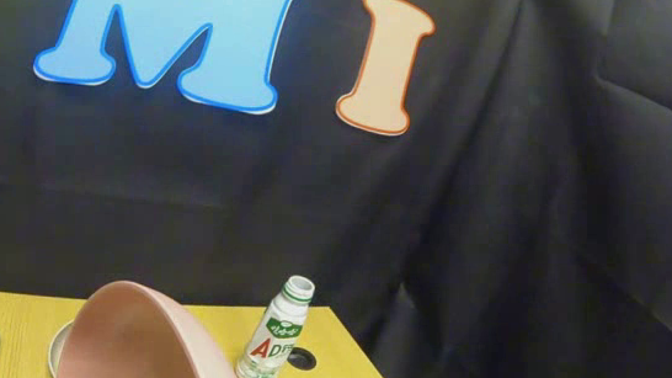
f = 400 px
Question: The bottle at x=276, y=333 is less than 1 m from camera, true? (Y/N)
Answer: Y

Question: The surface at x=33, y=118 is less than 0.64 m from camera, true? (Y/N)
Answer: Y

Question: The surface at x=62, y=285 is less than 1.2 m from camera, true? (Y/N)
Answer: Y

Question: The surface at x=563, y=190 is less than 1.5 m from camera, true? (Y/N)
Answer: Y

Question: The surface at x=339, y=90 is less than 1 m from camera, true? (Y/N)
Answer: Y

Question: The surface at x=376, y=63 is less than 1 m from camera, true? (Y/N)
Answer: Y

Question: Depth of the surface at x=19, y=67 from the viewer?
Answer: 0.388 m

